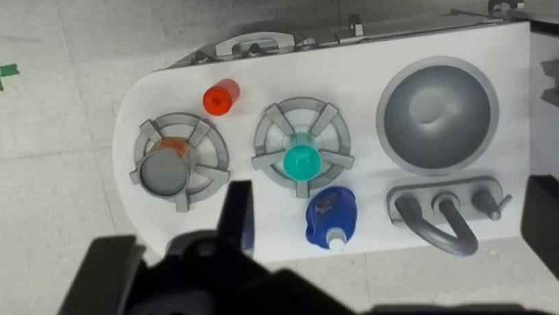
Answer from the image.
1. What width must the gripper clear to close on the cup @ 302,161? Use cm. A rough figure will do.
Around 5 cm, I'd say.
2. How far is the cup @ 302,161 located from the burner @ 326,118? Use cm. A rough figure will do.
Around 7 cm.
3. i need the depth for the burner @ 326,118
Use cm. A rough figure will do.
The camera is 66 cm from the burner @ 326,118.
